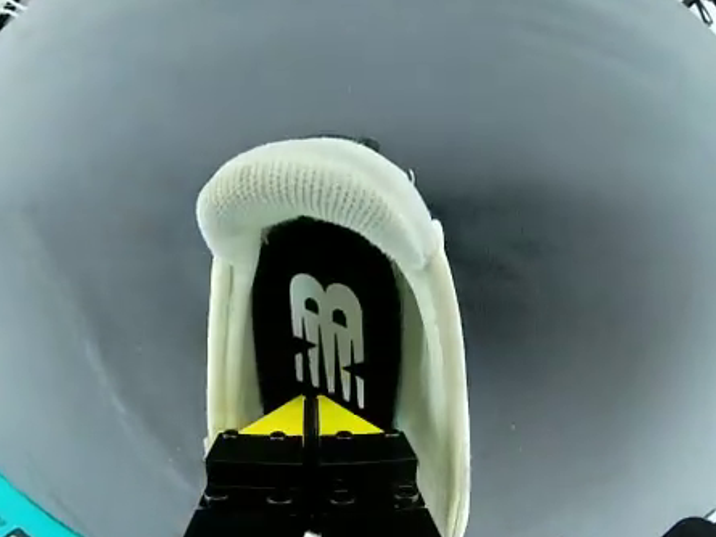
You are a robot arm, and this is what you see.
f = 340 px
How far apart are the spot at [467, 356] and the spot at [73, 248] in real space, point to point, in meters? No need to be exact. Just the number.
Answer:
0.26
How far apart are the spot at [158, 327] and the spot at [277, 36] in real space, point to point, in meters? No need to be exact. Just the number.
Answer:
0.20
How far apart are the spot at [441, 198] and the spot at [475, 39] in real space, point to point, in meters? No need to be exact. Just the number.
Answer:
0.11
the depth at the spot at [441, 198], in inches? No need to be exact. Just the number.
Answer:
7
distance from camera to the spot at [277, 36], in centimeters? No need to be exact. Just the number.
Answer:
17
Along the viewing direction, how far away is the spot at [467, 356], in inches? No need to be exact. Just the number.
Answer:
7
